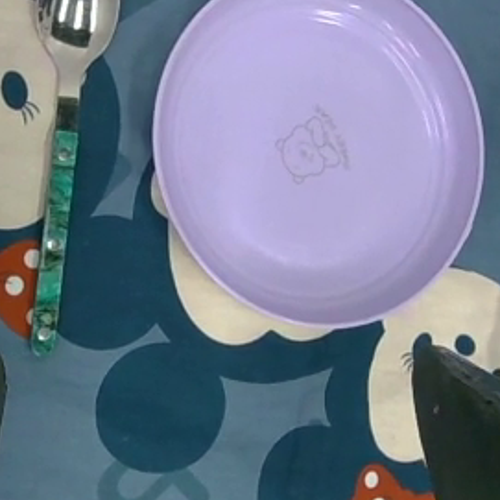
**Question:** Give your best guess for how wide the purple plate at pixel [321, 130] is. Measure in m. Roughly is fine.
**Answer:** Approximately 0.20 m

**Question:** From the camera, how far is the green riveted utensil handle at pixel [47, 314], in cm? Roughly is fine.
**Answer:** Approximately 37 cm

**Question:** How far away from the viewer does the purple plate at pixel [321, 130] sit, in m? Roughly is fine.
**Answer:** Approximately 0.42 m

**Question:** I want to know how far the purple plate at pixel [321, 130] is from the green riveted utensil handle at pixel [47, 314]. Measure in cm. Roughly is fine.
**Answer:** Approximately 19 cm

